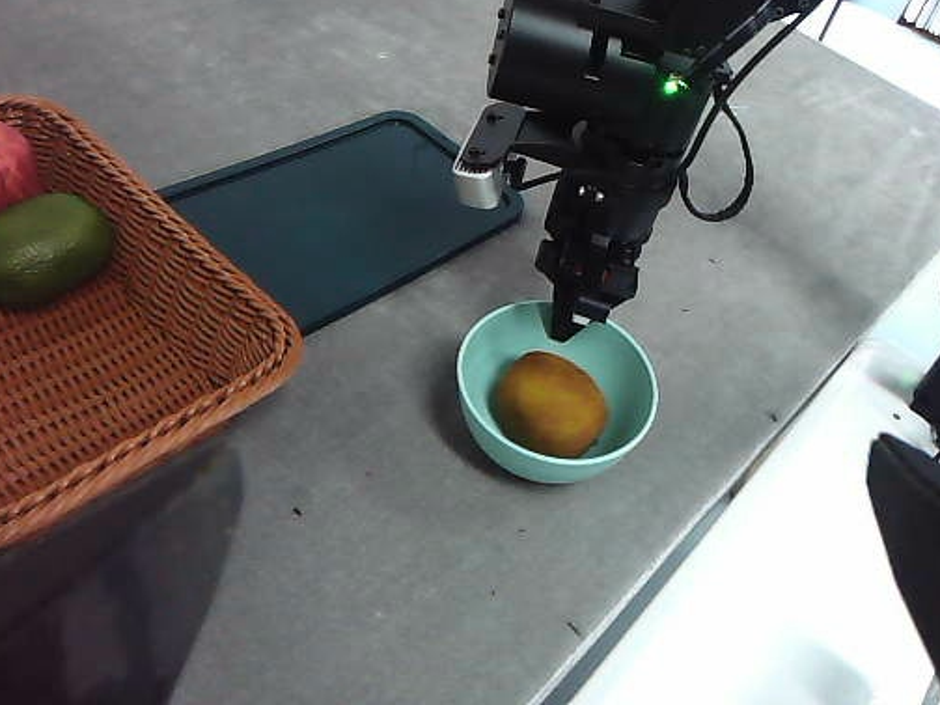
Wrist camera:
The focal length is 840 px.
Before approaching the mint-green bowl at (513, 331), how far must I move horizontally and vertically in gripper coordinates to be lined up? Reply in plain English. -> In the end effector's frame, pointing the fingers straight at the mint-green bowl at (513, 331) calls for a shift of 1 inch left and 6 inches down.
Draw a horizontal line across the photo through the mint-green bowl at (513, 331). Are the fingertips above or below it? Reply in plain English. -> The fingertips appear below the mint-green bowl at (513, 331) in the photo.
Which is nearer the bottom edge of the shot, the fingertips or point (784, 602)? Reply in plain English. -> Point (784, 602) is closer to the bottom edge than the fingertips.
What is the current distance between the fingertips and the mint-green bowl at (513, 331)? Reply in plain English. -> Measured from the fingertips, the mint-green bowl at (513, 331) is 17 inches away.
